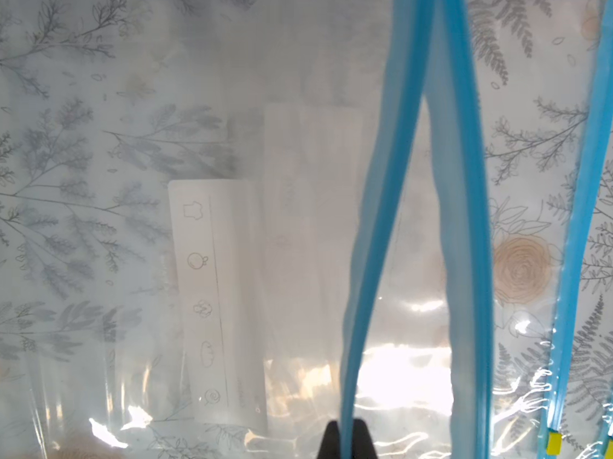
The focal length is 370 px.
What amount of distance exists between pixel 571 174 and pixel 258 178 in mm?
177

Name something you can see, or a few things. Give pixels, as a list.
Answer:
- clear bag (67, 241)

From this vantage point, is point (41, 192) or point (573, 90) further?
point (41, 192)

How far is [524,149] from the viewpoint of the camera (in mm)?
196

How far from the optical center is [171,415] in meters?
0.24

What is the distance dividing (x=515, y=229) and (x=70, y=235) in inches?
9.97

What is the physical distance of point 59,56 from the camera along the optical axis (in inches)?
7.92

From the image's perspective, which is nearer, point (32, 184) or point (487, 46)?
point (487, 46)

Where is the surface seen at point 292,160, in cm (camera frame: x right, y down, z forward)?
(-0.7, -3.5, 20.4)

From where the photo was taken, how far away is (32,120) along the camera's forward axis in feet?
0.68

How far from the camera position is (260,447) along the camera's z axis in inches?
9.47

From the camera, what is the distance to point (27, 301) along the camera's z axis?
0.751ft

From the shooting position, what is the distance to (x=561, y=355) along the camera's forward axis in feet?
0.71

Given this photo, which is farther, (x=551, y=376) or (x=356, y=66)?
(x=551, y=376)

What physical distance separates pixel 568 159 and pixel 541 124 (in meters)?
0.03

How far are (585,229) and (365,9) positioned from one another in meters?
0.17

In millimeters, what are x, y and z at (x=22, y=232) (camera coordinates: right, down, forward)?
(-156, 1, 221)

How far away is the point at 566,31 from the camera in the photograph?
18.3 centimetres
